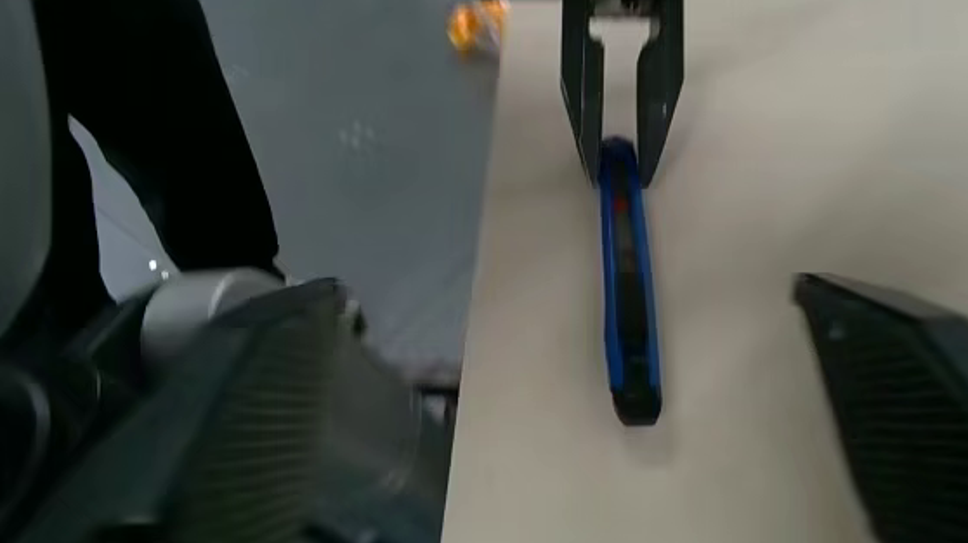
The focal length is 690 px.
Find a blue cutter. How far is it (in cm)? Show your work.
Position in the image: (627, 262)
Opposite edges: (605, 283), (651, 279)
Span in pixels = sqrt((651 - 605)**2 + (283 - 279)**2) = 46 px
Real span ~ 1.4 cm
Distance = focal length * real span / span in pixels = 690 * 1.4 / 46 = 21.0 cm
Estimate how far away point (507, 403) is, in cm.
20.1
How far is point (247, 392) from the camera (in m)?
0.068
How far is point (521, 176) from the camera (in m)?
0.265
